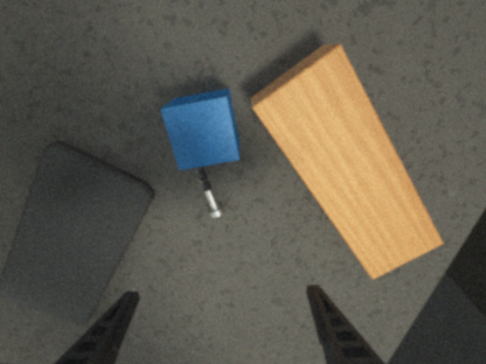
how much do i slide the jaws over and up or down so they're lined up on the block seen at (347, 160) 0.068 m to the right and 0.035 m up
Check: the phone lies to the left of the end effector? yep
which direction should the robot hand go, and how much, to face the cube seen at (202, 129) straight on 0.012 m to the left and 0.054 m up
What is the fingertip distance to the bolt? approximately 0.087 m
